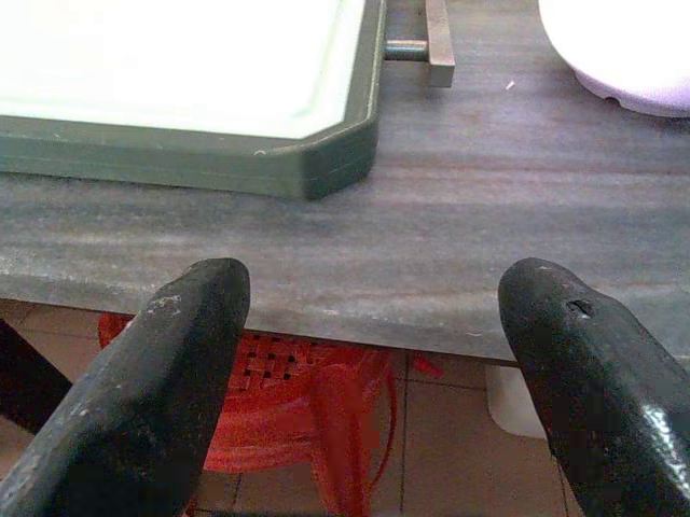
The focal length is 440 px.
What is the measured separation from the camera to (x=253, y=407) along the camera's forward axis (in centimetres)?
36.6

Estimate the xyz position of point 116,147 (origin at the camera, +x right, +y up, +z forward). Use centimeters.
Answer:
(-7.8, 3.8, 14.7)

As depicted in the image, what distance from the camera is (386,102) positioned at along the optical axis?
20.2 cm

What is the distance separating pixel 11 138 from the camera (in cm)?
14.8

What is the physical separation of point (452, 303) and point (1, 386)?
1.425 ft

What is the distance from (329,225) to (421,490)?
2.402 ft

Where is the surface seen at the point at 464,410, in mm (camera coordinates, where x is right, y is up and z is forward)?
(217, -285, 826)

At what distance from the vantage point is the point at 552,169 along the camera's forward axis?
0.174 meters

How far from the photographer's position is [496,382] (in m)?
0.784

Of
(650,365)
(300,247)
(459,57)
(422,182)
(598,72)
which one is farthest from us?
(459,57)

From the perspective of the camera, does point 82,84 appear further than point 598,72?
No

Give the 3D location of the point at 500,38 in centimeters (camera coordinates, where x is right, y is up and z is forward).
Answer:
(8.8, 12.8, 25.2)

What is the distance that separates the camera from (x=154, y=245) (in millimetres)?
144

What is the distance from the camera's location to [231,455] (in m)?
0.388

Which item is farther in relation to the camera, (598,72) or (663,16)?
(598,72)

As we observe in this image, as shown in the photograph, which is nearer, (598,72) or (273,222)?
(273,222)

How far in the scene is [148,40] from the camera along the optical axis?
0.189 m

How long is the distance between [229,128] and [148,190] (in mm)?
38

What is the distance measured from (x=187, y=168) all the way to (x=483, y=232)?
104 millimetres

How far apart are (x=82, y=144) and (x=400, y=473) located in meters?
0.761

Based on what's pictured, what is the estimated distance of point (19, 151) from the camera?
15.1cm

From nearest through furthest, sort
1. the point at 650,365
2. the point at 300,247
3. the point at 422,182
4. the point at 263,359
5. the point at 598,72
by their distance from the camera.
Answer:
the point at 650,365
the point at 300,247
the point at 422,182
the point at 598,72
the point at 263,359

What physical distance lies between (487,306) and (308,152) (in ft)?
0.243
